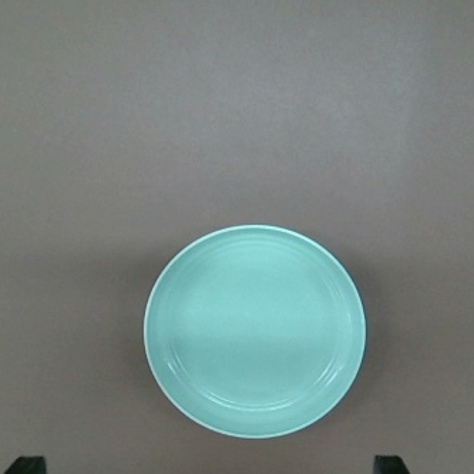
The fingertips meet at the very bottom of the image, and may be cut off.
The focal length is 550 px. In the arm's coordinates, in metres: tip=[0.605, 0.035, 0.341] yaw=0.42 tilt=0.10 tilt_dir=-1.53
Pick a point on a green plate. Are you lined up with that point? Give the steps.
Green plate: at (256, 318)
Where the gripper would land: (249, 258)
Gap right in the picture: about 0.006 m
Gap up in the picture: about -0.055 m
Picture right, in the arm's axes = (cos(yaw), sin(yaw)) = (cos(0.42), sin(0.42)) = (0.913, 0.408)
Picture up, in the arm's axes = (-sin(yaw), cos(yaw)) = (-0.408, 0.913)
Move = gap right * picture right + gap up * picture up = 0.006 * (0.913, 0.408) + (-0.055) * (-0.408, 0.913) = (0.028, -0.048) m
New position = tip + move = (0.605, 0.035) + (0.028, -0.048) = (0.633, -0.013) m
Length of the move = sqrt(0.028^2 + (-0.048)^2) = 0.056 m
Lined up (within 0.02 m)? 0.056 >= 0.02, so no
